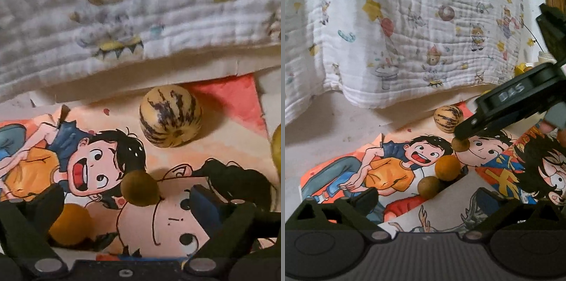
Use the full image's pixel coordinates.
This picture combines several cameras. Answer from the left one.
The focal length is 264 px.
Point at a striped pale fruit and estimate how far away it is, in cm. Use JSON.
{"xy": [171, 118], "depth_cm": 19.7}
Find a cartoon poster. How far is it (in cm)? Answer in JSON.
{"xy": [222, 161], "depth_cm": 20.2}
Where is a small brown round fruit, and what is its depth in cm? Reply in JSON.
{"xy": [141, 188], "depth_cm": 19.1}
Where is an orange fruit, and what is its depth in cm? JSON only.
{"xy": [70, 228], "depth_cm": 18.2}
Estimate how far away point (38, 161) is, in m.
0.271
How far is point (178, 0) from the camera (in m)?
0.160
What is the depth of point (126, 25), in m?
0.177
